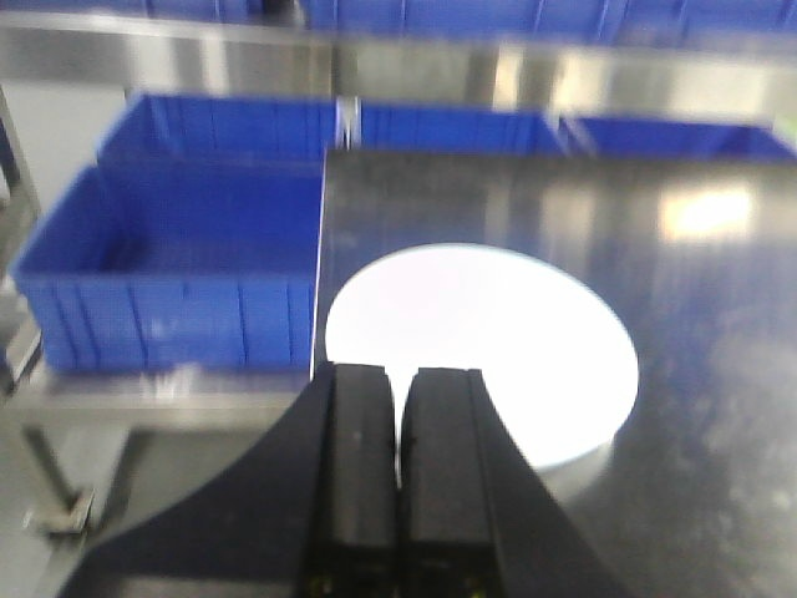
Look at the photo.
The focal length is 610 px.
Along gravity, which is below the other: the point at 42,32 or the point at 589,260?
The point at 589,260
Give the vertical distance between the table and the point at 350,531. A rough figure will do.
About 20 cm
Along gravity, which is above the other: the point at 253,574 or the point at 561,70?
The point at 253,574
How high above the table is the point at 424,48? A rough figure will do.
About 10 cm
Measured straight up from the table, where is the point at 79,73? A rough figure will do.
About 6 cm
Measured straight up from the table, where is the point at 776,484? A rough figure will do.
About 0 cm
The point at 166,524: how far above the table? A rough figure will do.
About 21 cm
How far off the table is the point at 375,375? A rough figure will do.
About 19 cm
